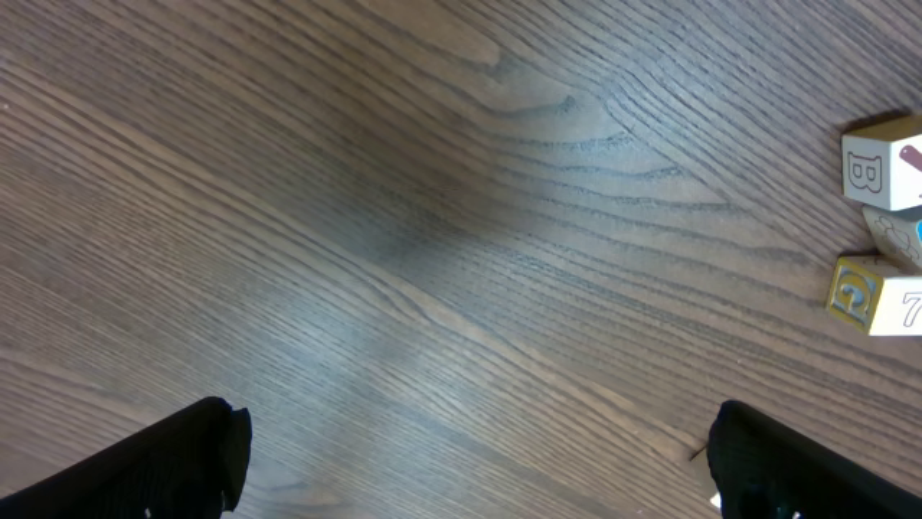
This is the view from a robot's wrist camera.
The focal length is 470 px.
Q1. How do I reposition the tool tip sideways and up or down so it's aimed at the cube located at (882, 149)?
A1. 17.5 cm right, then 2.9 cm up

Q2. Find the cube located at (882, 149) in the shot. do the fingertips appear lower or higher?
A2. lower

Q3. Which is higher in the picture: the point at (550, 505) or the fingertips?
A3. the fingertips

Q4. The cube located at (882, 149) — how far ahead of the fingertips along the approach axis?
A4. roughly 12.3 cm

